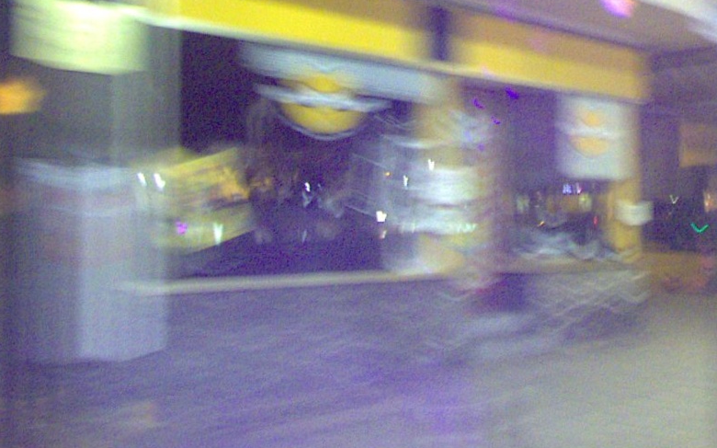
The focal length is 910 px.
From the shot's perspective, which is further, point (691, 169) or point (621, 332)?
point (691, 169)

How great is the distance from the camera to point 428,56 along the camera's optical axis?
26.1 ft

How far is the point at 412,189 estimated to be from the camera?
8.31m

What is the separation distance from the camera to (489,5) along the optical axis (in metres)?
8.47

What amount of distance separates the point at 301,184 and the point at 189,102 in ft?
11.4

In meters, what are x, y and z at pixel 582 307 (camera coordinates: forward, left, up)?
(9.32, -2.34, -0.84)

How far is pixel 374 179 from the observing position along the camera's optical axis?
24.9ft

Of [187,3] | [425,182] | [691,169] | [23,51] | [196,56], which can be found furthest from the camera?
[691,169]

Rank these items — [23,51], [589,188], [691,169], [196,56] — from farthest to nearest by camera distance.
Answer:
[691,169] > [196,56] > [589,188] > [23,51]

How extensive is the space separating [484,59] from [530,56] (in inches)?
26.4

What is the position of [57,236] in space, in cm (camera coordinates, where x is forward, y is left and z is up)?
(491, 155, -6)

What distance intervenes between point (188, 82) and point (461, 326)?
295 inches

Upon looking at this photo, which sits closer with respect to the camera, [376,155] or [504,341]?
[376,155]

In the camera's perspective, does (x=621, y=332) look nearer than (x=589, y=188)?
Yes

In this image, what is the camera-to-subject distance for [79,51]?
6.05 meters

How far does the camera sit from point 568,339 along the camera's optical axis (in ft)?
30.0

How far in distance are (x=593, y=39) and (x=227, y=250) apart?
4.87 meters

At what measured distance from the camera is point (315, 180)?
45.4 feet

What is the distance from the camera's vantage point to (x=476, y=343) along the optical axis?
8.08 meters

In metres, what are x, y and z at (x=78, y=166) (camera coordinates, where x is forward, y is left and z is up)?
(5.02, 1.48, 0.29)

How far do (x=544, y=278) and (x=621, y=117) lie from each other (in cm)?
217

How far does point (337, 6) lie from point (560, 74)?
9.28 ft

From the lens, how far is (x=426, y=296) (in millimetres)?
7948
